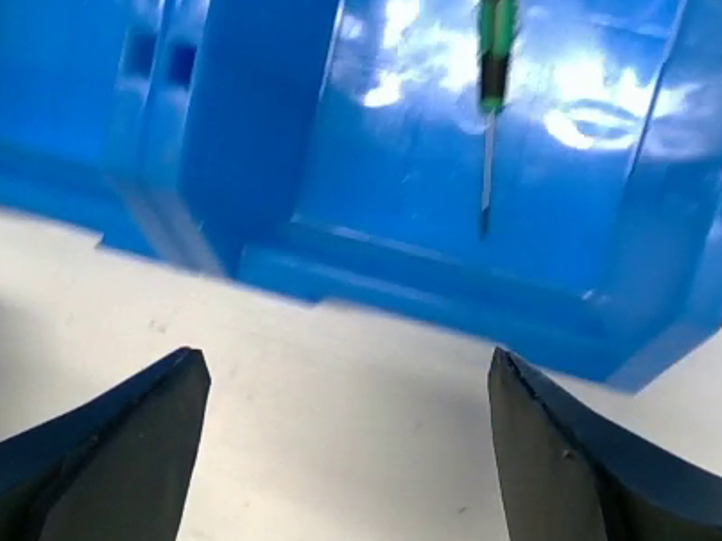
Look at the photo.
Along the approach axis only, how far from the fingertips to the stubby green screwdriver? Tell me briefly.
Estimated 6.0 inches.
Sideways adjustment for the stubby green screwdriver? Tell me briefly.
About 1.9 inches right, I think.
